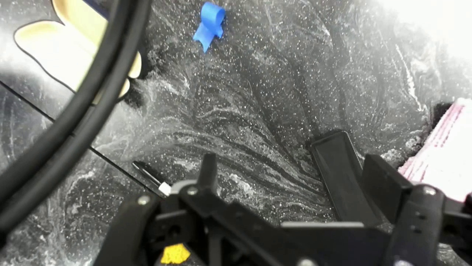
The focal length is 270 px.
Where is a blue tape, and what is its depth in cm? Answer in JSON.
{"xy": [212, 14], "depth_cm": 33.3}
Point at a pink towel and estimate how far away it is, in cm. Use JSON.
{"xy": [438, 167], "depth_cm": 32.2}
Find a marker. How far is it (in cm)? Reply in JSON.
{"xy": [143, 167], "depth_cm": 37.8}
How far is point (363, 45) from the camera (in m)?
0.343
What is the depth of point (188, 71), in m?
0.364
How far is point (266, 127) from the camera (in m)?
0.361
